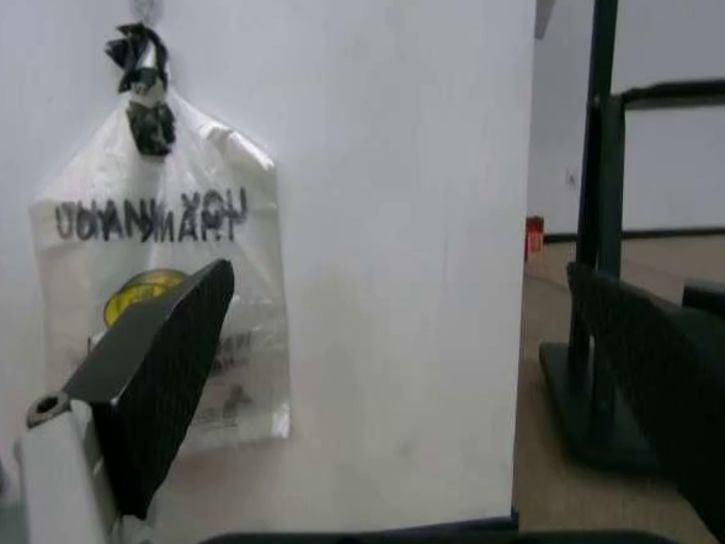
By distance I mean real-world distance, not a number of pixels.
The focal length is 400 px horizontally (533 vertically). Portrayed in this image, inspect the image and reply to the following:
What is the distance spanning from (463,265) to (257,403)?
0.34 meters

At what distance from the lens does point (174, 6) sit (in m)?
0.50

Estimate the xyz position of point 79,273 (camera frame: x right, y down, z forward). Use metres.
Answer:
(-0.364, 0.002, 0.502)

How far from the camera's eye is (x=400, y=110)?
21.62 inches

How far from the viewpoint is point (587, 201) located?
0.98 metres

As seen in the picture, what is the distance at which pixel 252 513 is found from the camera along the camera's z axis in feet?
2.00

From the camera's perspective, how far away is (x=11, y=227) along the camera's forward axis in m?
0.51

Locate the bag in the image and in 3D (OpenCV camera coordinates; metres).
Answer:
(153, 175), at (-0.267, -0.092, 0.500)

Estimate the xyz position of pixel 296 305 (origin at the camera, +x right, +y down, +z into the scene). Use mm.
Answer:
(-96, 36, 572)

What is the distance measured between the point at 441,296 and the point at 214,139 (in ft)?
1.17

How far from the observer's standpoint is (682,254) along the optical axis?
217.6cm

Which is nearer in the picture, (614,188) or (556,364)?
(614,188)

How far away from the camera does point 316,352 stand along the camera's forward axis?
0.59 meters

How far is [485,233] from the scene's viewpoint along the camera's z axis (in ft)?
1.93

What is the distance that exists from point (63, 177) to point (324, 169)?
0.33 meters

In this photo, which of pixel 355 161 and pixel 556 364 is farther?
pixel 556 364

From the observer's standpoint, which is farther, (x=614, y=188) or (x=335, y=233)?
(x=614, y=188)

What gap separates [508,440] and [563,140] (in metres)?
2.12
